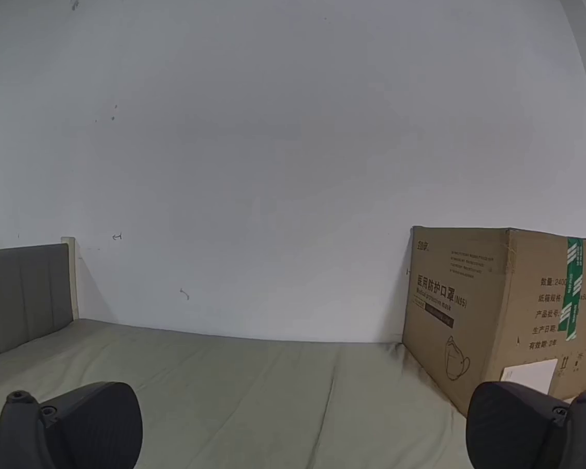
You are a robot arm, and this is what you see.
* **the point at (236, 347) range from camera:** 1031 millimetres
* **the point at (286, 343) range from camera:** 1107 millimetres
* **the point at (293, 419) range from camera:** 606 millimetres
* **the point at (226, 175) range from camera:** 1145 millimetres
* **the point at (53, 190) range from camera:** 1143 millimetres
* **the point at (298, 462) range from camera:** 454 millimetres
